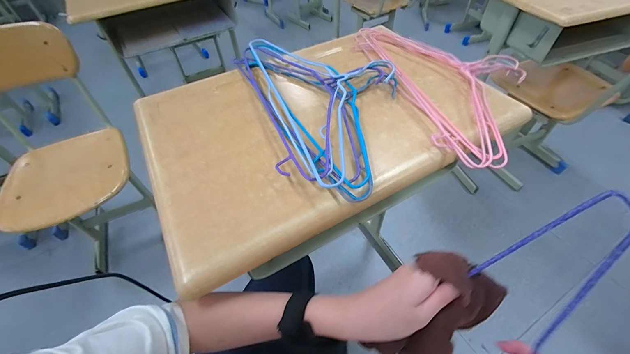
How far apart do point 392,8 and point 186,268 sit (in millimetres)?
1904

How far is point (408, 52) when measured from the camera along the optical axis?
1.901 feet

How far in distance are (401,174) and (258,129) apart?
0.757 feet

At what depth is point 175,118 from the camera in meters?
0.466

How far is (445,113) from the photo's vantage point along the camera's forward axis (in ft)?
1.501

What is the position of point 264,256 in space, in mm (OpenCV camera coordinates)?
(-58, 93, 319)

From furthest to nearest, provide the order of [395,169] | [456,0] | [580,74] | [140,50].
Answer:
[456,0]
[580,74]
[140,50]
[395,169]

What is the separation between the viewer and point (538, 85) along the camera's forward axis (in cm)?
120.5

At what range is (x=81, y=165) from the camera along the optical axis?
2.784 feet

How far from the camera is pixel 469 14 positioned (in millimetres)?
2087

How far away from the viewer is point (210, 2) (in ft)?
3.640

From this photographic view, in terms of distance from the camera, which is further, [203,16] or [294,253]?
[203,16]

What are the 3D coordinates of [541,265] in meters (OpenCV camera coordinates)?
(0.777, 0.302, 0.944)

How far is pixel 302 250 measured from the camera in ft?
1.581

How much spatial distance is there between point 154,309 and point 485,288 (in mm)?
343

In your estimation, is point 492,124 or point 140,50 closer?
point 492,124

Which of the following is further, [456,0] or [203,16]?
[456,0]

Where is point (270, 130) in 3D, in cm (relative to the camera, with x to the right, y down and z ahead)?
(-7.3, -7.5, 44.9)

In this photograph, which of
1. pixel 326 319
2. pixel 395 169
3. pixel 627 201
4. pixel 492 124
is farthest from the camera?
pixel 492 124

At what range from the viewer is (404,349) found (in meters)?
0.296

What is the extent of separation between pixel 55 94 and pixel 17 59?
1332mm

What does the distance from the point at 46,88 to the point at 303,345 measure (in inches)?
84.23

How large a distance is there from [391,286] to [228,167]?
0.862 feet
